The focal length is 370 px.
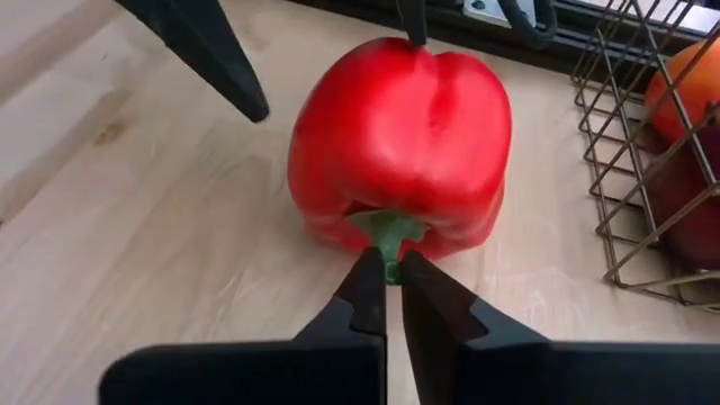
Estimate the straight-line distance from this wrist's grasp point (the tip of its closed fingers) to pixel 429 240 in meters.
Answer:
0.02

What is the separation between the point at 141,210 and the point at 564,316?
0.18 meters

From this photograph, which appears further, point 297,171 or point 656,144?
point 656,144

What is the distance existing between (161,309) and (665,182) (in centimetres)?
22.2

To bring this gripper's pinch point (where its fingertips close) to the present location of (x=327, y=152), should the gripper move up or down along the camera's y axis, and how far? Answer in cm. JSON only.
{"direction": "up", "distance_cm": 3.3}

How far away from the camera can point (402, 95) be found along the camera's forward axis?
0.347 ft

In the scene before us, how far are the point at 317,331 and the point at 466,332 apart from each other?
25 mm

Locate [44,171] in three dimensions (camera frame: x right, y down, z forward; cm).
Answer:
(-13.7, -1.4, 15.5)

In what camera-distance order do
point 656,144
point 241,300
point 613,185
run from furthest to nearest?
point 656,144, point 613,185, point 241,300

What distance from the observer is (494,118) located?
11.1 cm

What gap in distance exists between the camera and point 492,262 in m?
0.16

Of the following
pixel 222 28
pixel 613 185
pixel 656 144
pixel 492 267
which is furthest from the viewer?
pixel 656 144

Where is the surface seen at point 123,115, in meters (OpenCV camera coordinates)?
(-0.119, -0.044, 0.180)

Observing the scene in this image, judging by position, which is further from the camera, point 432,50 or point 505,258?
point 432,50

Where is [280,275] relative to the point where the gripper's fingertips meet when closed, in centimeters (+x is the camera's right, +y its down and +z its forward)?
(-4.3, 1.0, 3.5)

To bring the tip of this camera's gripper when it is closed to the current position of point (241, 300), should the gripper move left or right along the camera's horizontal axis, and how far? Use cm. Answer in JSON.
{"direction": "left", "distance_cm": 5.6}

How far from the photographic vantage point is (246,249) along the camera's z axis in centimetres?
14.8

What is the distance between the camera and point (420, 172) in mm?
99

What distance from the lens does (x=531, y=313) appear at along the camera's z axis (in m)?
0.15

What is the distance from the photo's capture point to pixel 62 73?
0.624 feet

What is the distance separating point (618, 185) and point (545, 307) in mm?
99

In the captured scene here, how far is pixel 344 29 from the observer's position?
9.95 inches

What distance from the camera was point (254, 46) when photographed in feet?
0.75

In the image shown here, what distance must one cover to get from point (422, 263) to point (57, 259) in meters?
0.14

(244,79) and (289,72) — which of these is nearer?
(244,79)

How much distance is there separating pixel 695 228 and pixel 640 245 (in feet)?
0.11

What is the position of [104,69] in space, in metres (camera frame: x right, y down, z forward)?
(-0.141, -0.074, 0.197)
